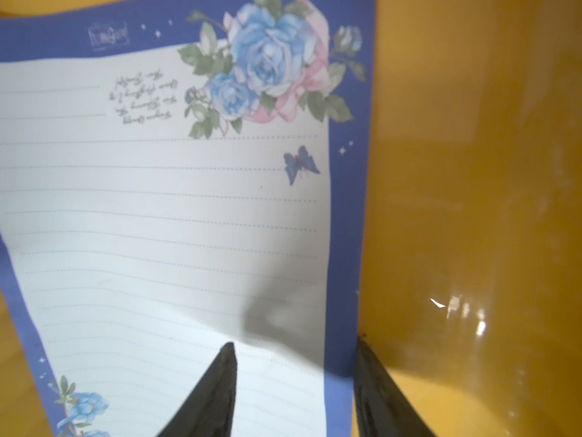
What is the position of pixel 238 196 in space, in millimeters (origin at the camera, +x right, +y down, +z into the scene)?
(-18, -7, 85)

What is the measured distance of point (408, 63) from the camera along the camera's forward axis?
0.06 metres

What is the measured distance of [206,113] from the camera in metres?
0.08

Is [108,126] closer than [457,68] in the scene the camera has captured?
No

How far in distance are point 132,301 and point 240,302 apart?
5.4cm

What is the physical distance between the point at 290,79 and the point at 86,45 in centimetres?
7.2

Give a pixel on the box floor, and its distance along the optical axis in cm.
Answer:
(478,227), 7.1 cm

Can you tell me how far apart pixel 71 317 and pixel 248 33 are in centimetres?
14.5

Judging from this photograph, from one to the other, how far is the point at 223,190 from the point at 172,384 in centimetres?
9.7

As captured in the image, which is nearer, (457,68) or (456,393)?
(457,68)

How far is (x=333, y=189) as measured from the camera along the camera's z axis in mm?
78

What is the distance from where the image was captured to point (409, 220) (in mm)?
75

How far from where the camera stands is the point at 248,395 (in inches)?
4.40

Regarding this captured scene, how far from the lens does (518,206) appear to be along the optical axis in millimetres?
67

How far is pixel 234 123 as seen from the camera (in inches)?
3.06

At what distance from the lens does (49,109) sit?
92mm

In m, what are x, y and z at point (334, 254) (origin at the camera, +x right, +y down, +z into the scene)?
(0.015, 0.011, 0.084)
